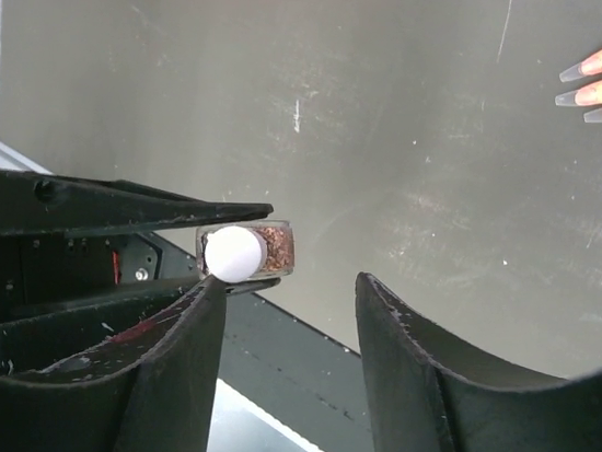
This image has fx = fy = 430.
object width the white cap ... 2.1 cm
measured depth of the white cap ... 13.9 cm
